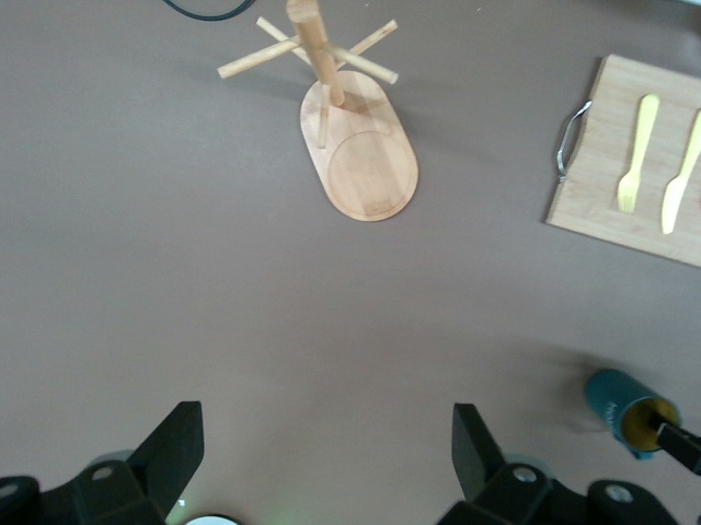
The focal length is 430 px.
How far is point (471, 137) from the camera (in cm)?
60.7
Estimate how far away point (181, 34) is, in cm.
60.5
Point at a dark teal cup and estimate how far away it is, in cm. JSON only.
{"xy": [617, 398], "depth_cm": 57.6}
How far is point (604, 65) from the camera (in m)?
0.571
